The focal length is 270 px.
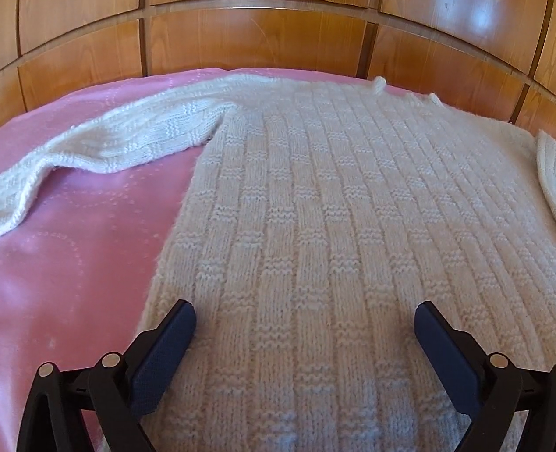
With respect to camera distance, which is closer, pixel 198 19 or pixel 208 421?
pixel 208 421

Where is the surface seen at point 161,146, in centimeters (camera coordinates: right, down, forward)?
(-9.9, -6.7, 20.8)

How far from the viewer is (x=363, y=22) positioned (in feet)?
1.16

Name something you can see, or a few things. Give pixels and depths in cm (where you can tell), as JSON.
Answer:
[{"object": "cream knitted sweater", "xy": [350, 222], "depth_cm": 14.8}, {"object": "glossy wooden panelled headboard", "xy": [306, 16], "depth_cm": 35.6}, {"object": "pink bedspread", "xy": [65, 266]}]

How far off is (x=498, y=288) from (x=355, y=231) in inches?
3.62

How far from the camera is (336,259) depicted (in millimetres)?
131

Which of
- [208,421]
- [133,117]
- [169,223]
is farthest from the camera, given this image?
[133,117]

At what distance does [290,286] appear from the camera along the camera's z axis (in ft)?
0.40

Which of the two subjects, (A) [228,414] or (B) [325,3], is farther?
(B) [325,3]

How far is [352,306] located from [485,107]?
1.964 feet

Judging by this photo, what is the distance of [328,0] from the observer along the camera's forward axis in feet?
1.09

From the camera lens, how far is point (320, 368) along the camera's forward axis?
0.10 meters

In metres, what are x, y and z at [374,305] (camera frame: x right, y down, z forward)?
(0.043, 0.036, 0.113)

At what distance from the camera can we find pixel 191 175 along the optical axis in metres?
0.20

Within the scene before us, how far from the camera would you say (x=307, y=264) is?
0.424ft

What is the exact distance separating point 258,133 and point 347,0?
0.35m

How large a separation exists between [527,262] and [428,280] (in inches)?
3.58

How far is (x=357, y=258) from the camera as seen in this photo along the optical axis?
0.13 m
